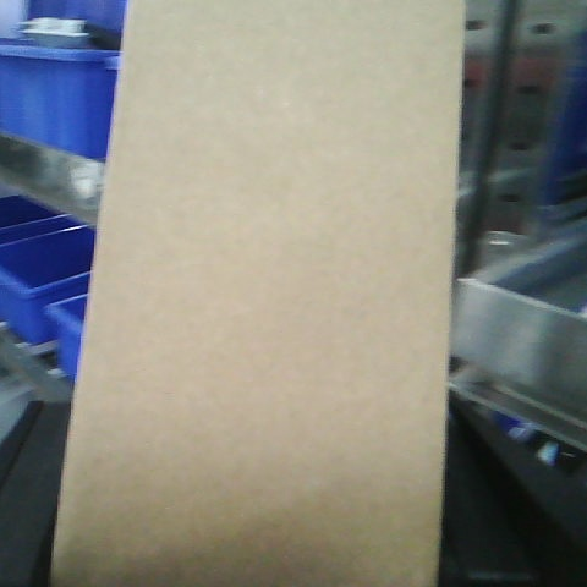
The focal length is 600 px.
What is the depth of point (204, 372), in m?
0.08
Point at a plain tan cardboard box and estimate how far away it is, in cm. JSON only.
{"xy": [256, 445], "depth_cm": 8.3}
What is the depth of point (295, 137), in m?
0.09
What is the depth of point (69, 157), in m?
0.88
